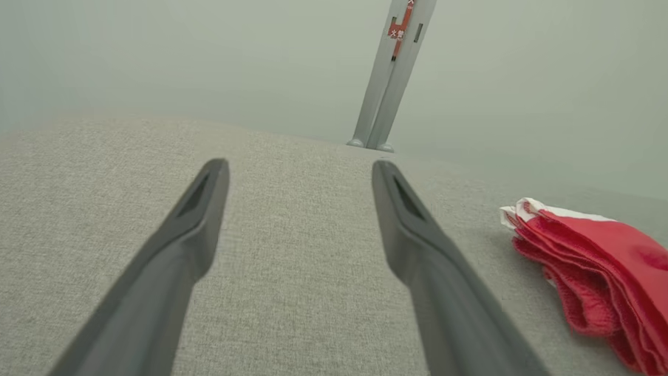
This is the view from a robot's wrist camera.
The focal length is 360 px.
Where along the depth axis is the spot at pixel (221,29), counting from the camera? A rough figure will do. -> From the lens, the spot at pixel (221,29) is about 0.64 m away.
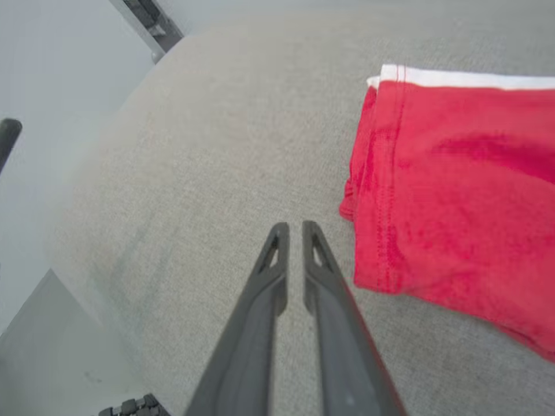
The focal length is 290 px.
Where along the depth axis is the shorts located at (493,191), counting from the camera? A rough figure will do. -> From the lens, the shorts located at (493,191) is about 0.14 m away.
